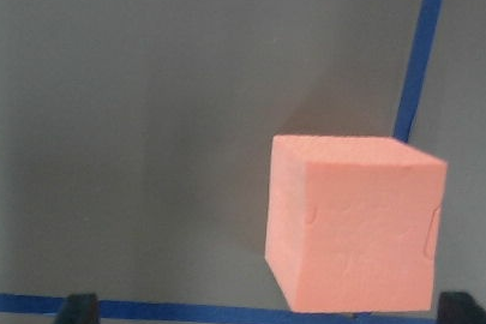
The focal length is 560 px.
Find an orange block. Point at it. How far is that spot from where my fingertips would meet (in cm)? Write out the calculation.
Where the fingertips would meet: pixel (266, 308), depth ≈ 15.9 cm
Orange block: pixel (353, 222), depth ≈ 22.8 cm
Ahead = object depth − fingertip depth = 22.8 − 15.9 = 6.9 cm
Right of the fingertips ≈ 4.0 cm
Down from the fingertips ≈ -1.8 cm
Straight-line distance = √(ahead² + right² + down²) = √(6.9² + 4.0² + (-1.8)²) = 8.2 cm
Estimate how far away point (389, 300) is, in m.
0.237
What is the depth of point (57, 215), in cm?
27.0
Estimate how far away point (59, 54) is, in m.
0.254
